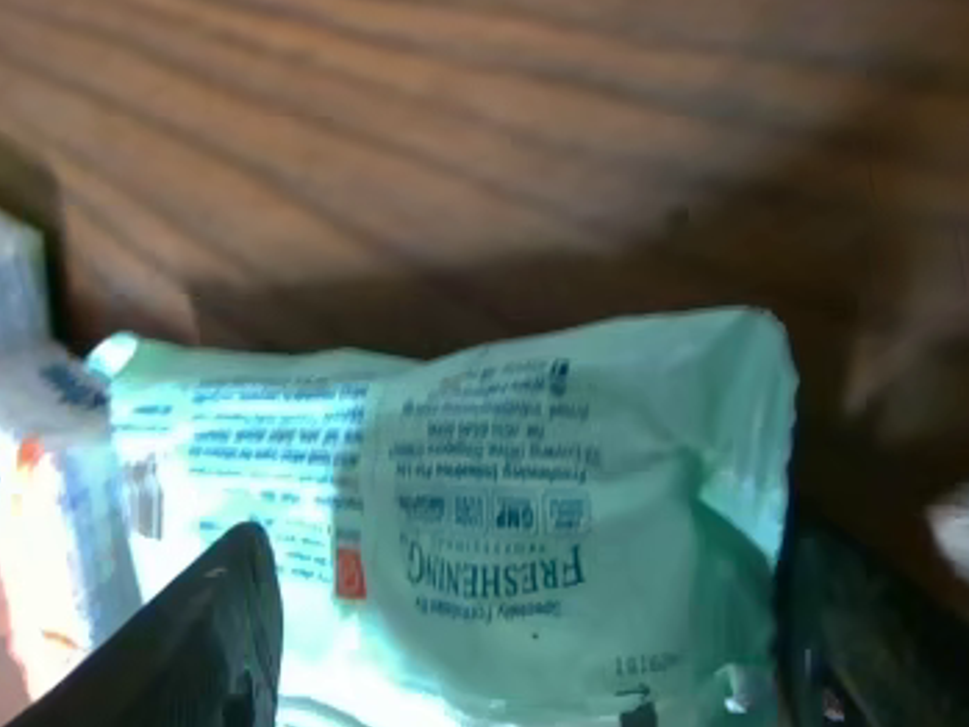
Q1. For alignment with the teal packet, how much vertical motion in the tool frame does the gripper need? Round it.
A1. 0.01 m up.

Q2. i need the depth for the teal packet
Round it.
A2. 0.09 m.

